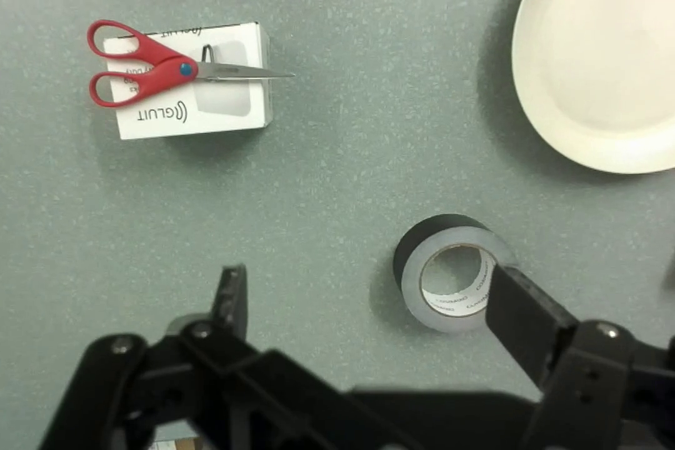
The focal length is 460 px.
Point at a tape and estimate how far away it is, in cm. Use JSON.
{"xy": [451, 313], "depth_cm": 48.6}
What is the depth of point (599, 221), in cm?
49.6
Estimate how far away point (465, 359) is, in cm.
55.3
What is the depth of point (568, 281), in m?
0.516
